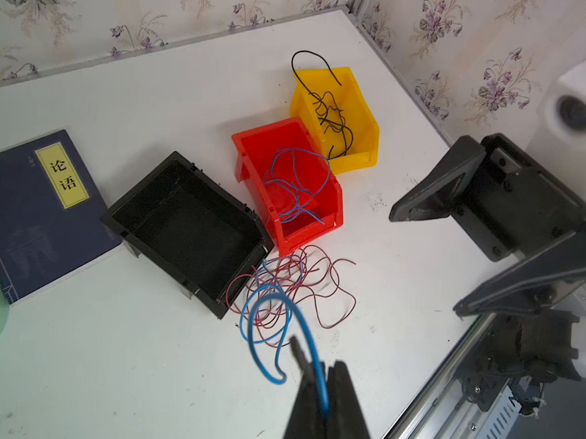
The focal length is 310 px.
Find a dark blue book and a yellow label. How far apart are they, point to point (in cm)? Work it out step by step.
Dark blue book: pixel (29, 193), depth ≈ 40.7 cm
Yellow label: pixel (60, 170), depth ≈ 42.8 cm
Gap across the image ≈ 3.8 cm
Depth gap = 42.8 - 40.7 = 2.1 cm
Distance = √(gap across the image² + depth gap²) = √(3.8² + 2.1²) = 4.3 cm
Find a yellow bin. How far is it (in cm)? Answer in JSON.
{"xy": [351, 99], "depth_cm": 60.4}
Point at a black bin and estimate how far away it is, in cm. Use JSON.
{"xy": [181, 220], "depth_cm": 46.3}
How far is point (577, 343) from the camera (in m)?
0.417
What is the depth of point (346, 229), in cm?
55.5
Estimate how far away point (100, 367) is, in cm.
37.1
